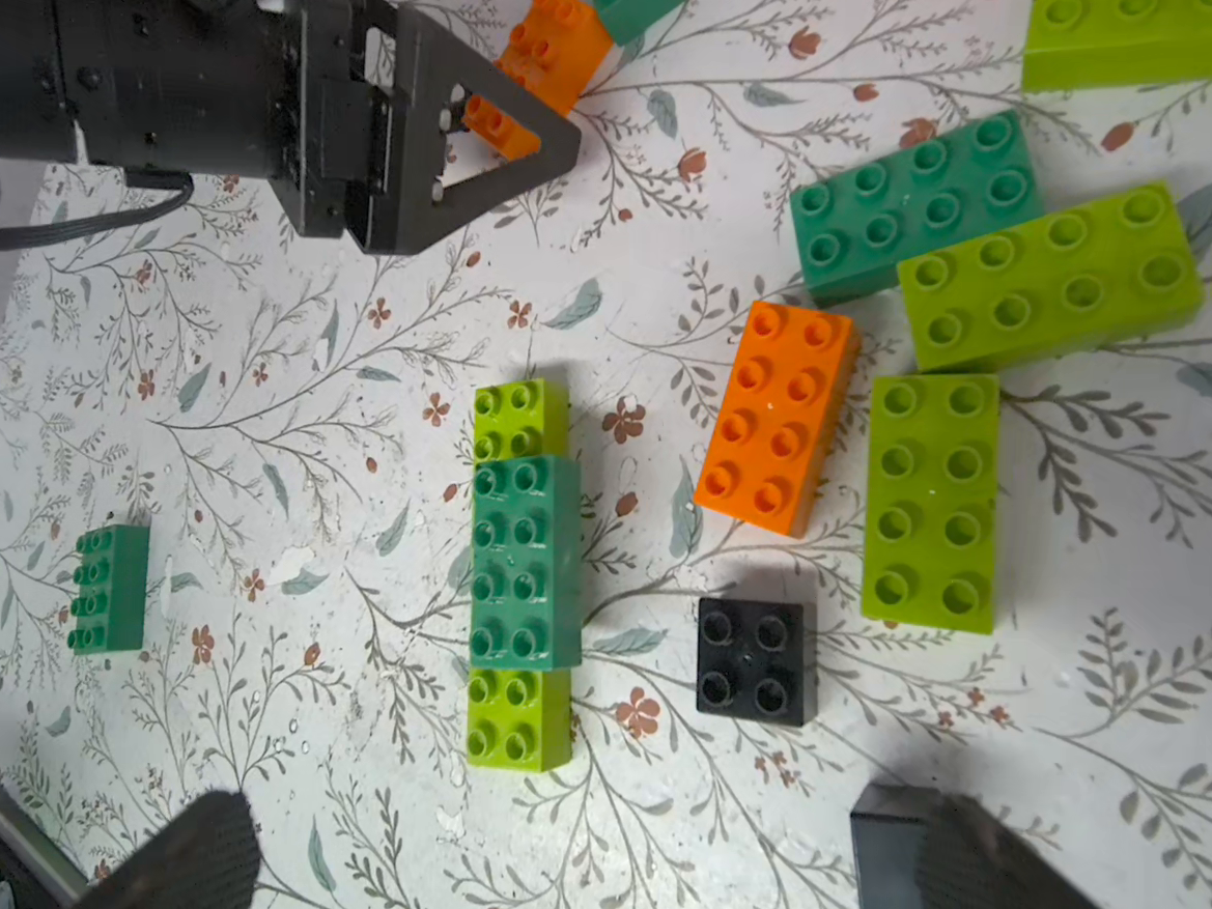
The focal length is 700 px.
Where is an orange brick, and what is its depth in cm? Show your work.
Location: (799, 345)
Edge pixels: (722, 399), (833, 431)
Size in pixels = √((833 − 722)² + (431 − 399)²) = 116 px
Physical size ≈ 3.5 cm
Distance = focal length × physical size / size in pixels = 700 × 3.5 / 116 = 21.1 cm
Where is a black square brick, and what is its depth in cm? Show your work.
Location: (752, 682)
Edge pixels: (697, 660), (808, 664)
Size in pixels = √((808 − 697)² + (664 − 660)²) = 111 px
Physical size ≈ 3.2 cm
Distance = focal length × physical size / size in pixels = 700 × 3.2 / 111 = 20.2 cm
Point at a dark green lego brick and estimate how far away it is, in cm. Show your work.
Location: (924, 199)
Edge pixels: (892, 154), (930, 250)
Size in pixels = √((930 − 892)² + (250 − 154)²) = 103 px
Physical size ≈ 3.0 cm
Distance = focal length × physical size / size in pixels = 700 × 3.0 / 103 = 20.4 cm
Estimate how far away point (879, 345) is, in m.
0.220
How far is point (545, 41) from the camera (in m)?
0.286
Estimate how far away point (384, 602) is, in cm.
30.3
